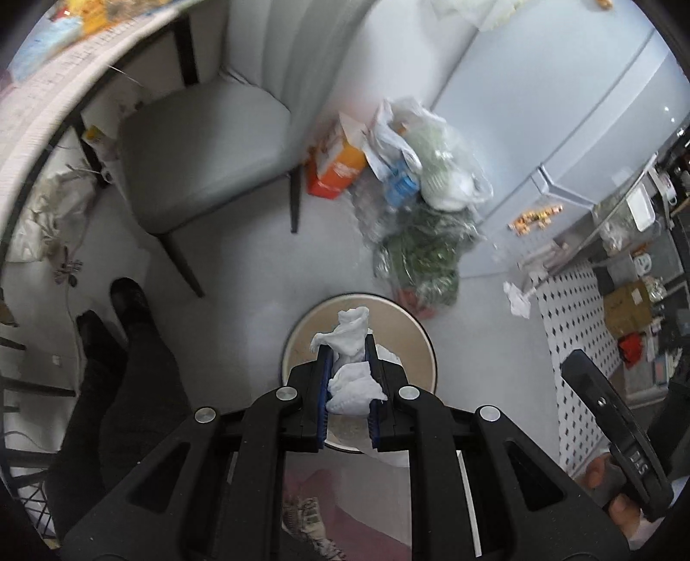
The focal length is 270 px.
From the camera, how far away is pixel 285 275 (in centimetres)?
83.3

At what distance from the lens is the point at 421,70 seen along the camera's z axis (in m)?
0.67

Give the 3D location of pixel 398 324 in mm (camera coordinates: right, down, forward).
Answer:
(91, 81, 438)

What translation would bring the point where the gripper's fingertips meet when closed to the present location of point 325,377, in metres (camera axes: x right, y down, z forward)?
(-0.007, 0.002, -0.039)

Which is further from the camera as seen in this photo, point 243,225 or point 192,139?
point 243,225

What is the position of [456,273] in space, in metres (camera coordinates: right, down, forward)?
(0.354, -0.008, 0.788)

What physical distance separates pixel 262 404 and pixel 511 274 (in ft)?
4.44

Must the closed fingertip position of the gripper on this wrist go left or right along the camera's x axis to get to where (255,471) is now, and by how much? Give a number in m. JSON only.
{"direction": "left", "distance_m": 0.020}

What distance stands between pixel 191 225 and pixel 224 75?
1.657 ft

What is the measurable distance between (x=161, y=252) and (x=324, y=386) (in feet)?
2.93

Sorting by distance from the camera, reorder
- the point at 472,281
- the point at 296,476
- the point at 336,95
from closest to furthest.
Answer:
the point at 296,476 < the point at 336,95 < the point at 472,281

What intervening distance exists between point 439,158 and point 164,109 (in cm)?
71.1

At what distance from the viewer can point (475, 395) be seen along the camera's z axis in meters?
0.86

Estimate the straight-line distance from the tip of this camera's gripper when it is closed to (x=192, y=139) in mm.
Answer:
527

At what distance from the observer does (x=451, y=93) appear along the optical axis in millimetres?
687

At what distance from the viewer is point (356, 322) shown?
123mm

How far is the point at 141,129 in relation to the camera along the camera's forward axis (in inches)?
15.79

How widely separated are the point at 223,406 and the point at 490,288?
1128mm

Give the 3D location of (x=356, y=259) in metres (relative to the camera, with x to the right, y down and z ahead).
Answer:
(0.043, -0.059, 0.929)

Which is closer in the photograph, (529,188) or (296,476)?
(529,188)

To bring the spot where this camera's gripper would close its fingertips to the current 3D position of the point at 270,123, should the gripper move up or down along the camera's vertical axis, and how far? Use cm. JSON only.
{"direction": "up", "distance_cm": 36.2}

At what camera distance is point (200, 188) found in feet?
1.27

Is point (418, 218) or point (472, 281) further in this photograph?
point (472, 281)

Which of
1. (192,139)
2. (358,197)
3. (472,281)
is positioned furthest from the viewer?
(472,281)

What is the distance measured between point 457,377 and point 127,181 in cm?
112.3

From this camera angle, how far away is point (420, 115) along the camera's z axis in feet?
2.09

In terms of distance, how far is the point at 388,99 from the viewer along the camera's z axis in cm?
77.6
